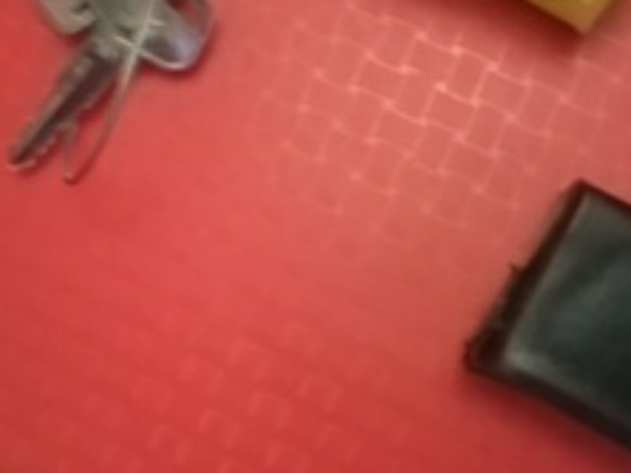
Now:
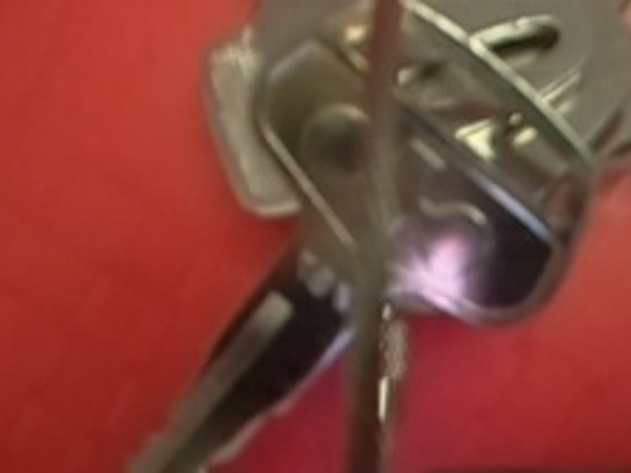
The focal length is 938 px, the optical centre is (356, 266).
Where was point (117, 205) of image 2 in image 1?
out of view
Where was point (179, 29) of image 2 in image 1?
out of view
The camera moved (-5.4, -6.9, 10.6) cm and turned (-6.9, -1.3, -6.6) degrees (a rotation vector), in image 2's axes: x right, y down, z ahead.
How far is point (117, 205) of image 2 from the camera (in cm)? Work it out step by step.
Match in image 1: out of view, so can't triangulate
Estimated depth ≈ 9.8 cm
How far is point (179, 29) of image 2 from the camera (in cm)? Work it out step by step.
Match in image 1: out of view, so can't triangulate
Estimated depth ≈ 9.5 cm
